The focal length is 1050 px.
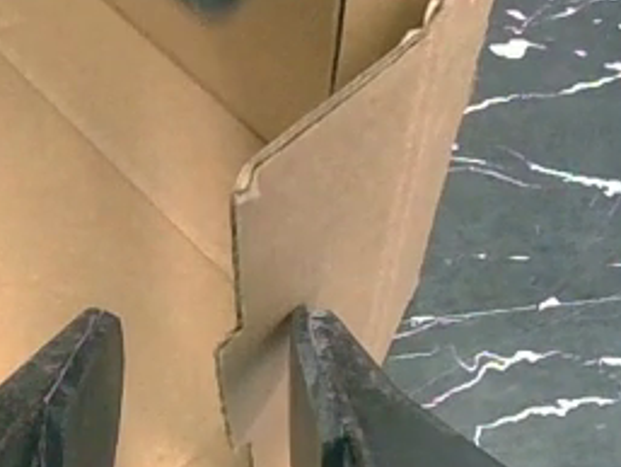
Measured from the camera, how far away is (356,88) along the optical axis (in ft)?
0.368

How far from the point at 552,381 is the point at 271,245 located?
130 millimetres

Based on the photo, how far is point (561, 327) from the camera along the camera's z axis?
0.784 ft

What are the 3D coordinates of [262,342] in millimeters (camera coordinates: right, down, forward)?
(-7, 14, 140)

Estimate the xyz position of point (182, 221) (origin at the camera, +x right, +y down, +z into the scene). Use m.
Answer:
(-0.031, -0.003, 0.247)

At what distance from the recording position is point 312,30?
0.474 feet

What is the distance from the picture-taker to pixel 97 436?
13.8 cm

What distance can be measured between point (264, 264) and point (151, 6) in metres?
0.150

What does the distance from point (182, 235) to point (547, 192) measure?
8.7cm

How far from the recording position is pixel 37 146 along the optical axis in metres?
0.255

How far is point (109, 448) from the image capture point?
0.492 feet

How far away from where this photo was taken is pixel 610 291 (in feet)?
0.797

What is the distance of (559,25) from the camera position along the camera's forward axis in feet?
0.898

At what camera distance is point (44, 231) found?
0.245 metres

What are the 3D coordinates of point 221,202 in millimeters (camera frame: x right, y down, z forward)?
(-22, -8, 249)

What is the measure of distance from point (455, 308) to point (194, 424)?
64 mm
